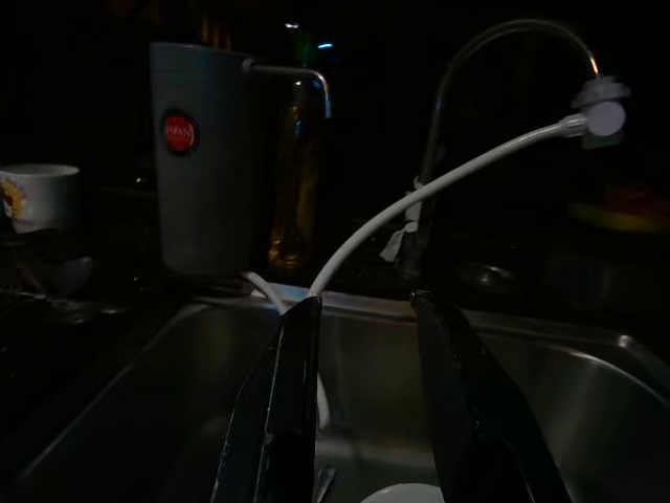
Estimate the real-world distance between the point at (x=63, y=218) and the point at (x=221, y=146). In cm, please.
24.8

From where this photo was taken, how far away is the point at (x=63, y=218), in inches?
20.8

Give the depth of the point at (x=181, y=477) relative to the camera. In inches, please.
17.6

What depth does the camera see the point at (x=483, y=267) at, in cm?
54.1

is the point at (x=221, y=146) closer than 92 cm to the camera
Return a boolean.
true

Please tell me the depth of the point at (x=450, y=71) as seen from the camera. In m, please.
0.449

